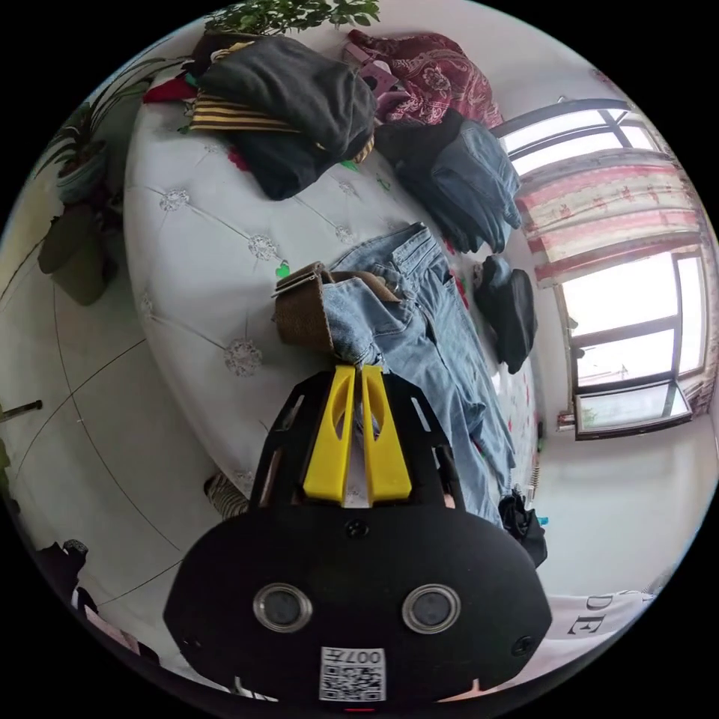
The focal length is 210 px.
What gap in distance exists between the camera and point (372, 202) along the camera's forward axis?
1.209ft

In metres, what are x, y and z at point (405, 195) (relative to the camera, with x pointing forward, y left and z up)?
(0.478, -0.120, 0.482)

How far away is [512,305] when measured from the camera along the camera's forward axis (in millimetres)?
589

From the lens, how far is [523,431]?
1.106 meters

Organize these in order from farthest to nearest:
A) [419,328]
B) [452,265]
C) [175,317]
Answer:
[452,265]
[419,328]
[175,317]

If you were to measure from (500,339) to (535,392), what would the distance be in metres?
1.661

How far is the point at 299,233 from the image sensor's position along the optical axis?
9.70 inches

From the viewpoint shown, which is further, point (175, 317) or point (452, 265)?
point (452, 265)

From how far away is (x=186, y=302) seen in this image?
15.2 centimetres

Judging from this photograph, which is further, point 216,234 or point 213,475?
point 213,475

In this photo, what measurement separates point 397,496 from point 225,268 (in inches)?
9.49

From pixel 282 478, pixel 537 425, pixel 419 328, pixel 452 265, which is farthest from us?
pixel 537 425

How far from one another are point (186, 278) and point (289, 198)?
177 millimetres

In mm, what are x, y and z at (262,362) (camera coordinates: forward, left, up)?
(194, 99, 3)

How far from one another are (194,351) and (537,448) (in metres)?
2.918

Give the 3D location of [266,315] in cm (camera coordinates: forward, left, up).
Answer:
(20.3, 10.1, 5.1)

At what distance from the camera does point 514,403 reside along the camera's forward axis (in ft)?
3.024

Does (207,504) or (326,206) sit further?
(207,504)

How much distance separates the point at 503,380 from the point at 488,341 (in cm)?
23.5

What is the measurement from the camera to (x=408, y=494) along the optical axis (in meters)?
0.060

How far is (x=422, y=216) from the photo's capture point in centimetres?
51.6

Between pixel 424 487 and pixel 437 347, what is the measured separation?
34.8 cm

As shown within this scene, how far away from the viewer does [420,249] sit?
1.287ft
